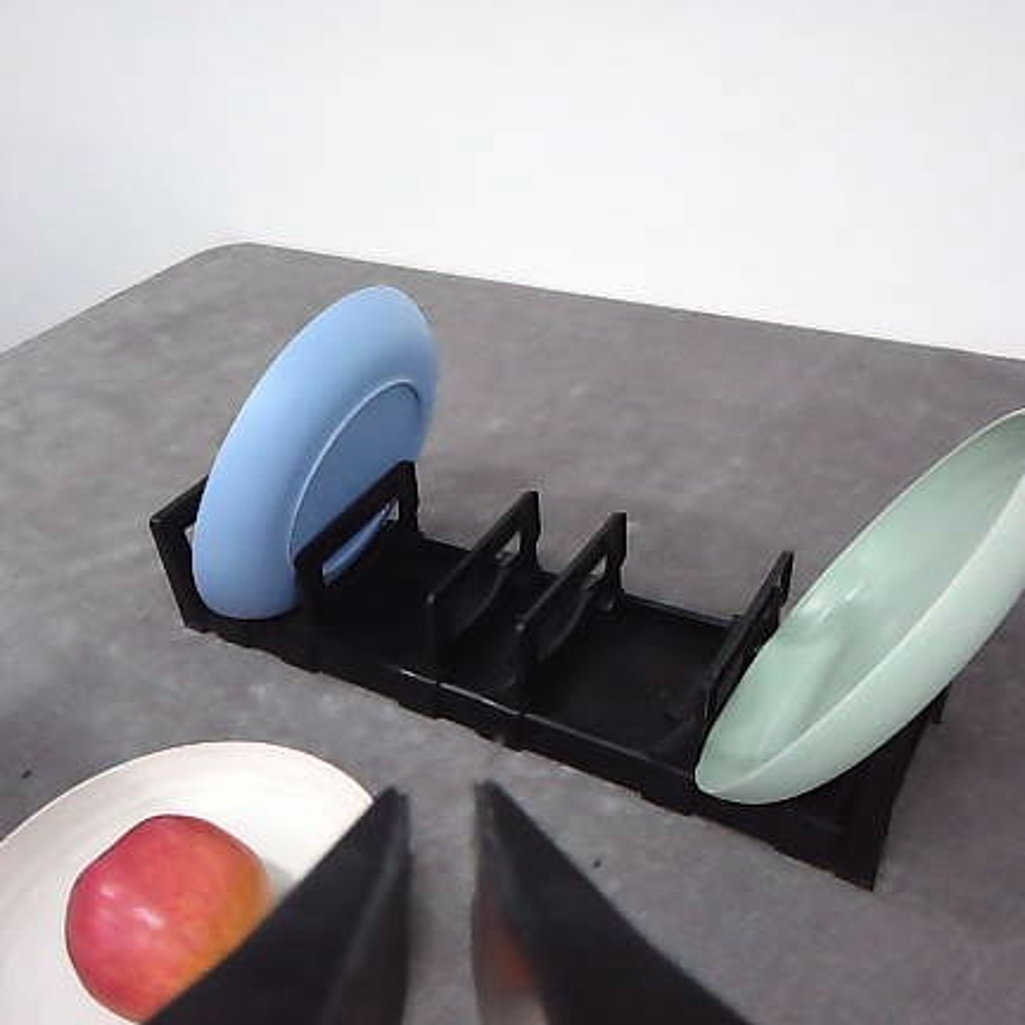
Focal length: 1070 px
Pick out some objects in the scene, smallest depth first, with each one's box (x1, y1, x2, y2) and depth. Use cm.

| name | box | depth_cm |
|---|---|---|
| red apple | [64, 814, 270, 1023] | 40.4 |
| blue plate | [192, 287, 437, 619] | 52.2 |
| black dish rack | [149, 463, 949, 887] | 56.4 |

